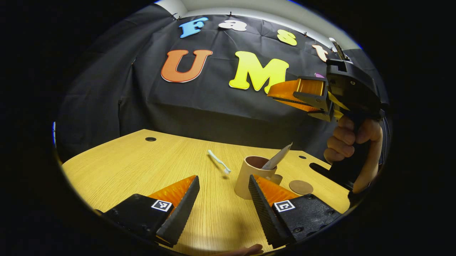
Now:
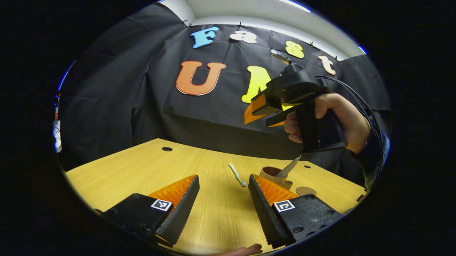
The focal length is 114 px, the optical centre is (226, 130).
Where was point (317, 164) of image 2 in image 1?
[313, 154]
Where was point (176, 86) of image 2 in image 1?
[161, 74]
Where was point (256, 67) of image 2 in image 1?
[244, 52]
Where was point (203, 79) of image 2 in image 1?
[189, 66]
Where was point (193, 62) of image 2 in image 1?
[179, 51]
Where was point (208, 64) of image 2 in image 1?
[195, 51]
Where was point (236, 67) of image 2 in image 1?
[223, 53]
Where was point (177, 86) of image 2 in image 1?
[163, 74]
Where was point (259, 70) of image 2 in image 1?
[247, 55]
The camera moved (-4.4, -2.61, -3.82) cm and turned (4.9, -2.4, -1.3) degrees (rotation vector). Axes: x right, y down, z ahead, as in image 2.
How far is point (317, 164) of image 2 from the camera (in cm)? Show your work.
In image 1: (313, 154)
Lens distortion: too large to triangulate
Estimated depth: about 65.2 cm
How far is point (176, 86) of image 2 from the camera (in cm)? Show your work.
In image 1: (161, 74)
Lens distortion: too large to triangulate
Estimated depth: about 59.7 cm
